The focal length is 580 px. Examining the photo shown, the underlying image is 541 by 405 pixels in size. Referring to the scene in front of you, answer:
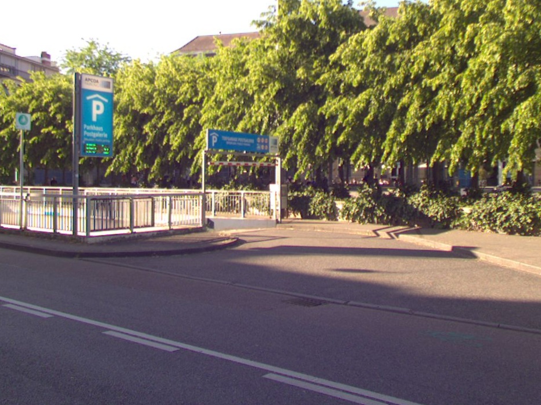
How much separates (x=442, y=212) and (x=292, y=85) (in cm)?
658

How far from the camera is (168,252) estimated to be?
12094 mm

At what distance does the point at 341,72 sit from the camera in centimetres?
1916

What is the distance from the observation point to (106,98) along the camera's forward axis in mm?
14346

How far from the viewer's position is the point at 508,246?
42.2ft

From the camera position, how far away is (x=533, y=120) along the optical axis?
44.2 feet

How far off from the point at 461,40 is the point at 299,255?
298 inches

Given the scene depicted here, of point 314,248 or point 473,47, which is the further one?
point 473,47

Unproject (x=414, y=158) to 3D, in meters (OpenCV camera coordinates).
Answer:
(4.00, -1.22, 16.55)

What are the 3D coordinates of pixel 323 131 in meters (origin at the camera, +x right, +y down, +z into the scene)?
(1.77, -2.33, 19.49)

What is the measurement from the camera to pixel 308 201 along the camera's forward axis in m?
21.1

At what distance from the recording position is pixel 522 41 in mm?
13544

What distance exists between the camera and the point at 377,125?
17.4 meters

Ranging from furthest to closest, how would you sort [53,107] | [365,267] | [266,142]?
[53,107] → [266,142] → [365,267]

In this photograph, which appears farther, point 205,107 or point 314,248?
point 205,107

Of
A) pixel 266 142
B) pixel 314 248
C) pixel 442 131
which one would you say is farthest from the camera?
pixel 266 142

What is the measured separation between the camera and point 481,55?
14722 mm

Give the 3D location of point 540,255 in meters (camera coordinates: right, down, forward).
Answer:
(5.03, 0.94, 11.42)

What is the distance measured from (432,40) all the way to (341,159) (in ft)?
21.6

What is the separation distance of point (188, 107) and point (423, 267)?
60.1 ft

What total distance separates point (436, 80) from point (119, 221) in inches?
349

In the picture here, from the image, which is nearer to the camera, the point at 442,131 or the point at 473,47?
the point at 473,47

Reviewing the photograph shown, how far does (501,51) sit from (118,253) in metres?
9.82
